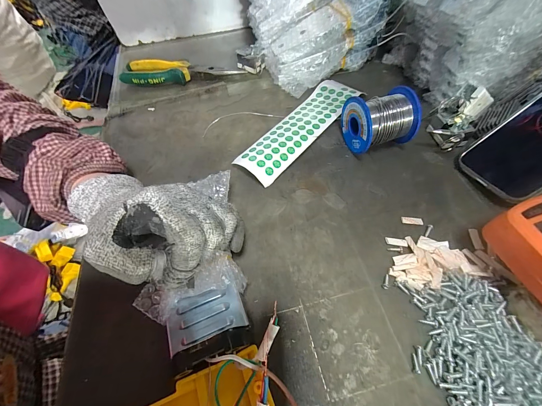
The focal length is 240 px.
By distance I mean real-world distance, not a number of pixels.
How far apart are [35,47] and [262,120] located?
210.3 centimetres

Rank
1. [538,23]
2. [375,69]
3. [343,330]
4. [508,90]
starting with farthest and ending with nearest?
[375,69] → [508,90] → [538,23] → [343,330]

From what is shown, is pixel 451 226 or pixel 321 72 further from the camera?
pixel 321 72

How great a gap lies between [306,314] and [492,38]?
333 mm

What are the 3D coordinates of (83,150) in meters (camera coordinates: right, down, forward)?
(-0.181, -0.051, 0.233)

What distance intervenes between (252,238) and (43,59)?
7.293ft

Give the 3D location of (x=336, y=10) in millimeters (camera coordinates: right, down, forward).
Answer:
(91, -266, 333)

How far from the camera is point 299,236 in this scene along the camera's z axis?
24.8 cm

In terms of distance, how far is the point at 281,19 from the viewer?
357 mm

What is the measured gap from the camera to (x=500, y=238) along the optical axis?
18.5 cm

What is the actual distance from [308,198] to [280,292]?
0.103 m

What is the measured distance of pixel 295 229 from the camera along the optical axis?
0.828 feet

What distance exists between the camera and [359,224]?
251 millimetres

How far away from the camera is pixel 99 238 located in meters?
0.162

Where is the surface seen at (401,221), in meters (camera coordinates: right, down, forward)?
(0.134, 0.019, 0.248)

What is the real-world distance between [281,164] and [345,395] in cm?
21.8

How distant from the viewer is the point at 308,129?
0.305 meters

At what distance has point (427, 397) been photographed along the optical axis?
177mm

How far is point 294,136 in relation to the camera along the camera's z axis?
11.69 inches

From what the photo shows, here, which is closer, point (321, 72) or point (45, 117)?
point (45, 117)

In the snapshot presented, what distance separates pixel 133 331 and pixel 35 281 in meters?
0.172

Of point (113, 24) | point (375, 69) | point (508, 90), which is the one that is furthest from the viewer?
point (113, 24)

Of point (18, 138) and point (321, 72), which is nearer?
point (18, 138)
